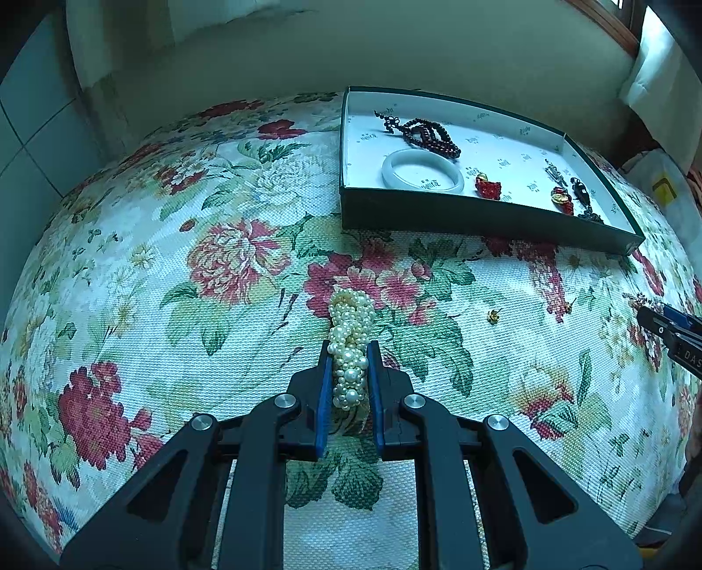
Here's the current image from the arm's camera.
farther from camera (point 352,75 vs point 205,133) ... point 352,75
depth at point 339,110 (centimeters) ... 33
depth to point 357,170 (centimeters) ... 21
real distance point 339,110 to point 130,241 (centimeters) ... 31
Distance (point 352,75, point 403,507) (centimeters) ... 58
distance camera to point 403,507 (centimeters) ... 9
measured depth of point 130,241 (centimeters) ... 17
